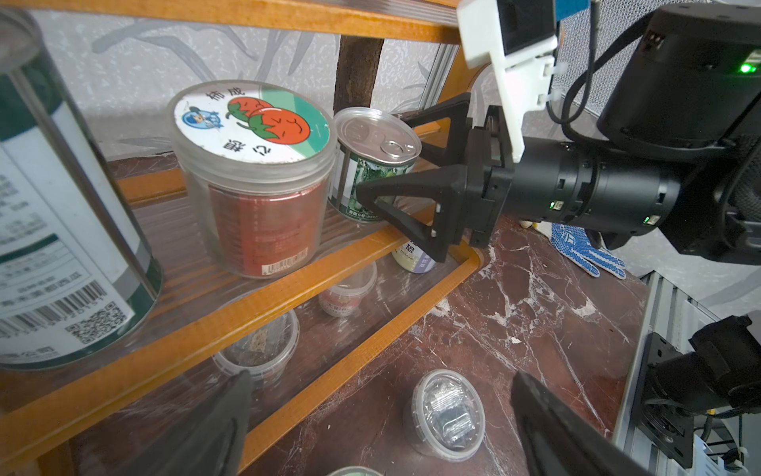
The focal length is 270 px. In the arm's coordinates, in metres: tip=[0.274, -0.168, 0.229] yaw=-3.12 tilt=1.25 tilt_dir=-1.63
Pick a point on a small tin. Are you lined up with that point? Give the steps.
Small tin: pixel (379, 146)
Spot straight below the gripper: (319, 464)
Offset right in the image ≈ 0.001 m
Offset up in the image ≈ 0.166 m
Image right, in the arm's axes = (cos(yaw), sin(yaw)) = (cos(-3.12), sin(-3.12)) = (-1.000, -0.022)
Image up, in the arm's axes = (-sin(yaw), cos(yaw)) = (0.022, -1.000)
Move = offset right × image right + offset up × image up = 0.001 × (-1.000, -0.022) + 0.166 × (0.022, -1.000) = (0.003, -0.166) m
Goal = tip + move = (0.274, -0.168) + (0.003, -0.166) = (0.277, -0.334) m
Distance to move = √(0.003² + (-0.166)²) = 0.166 m
Lined up (within 0.02 m)? 0.166 ≥ 0.02, so no
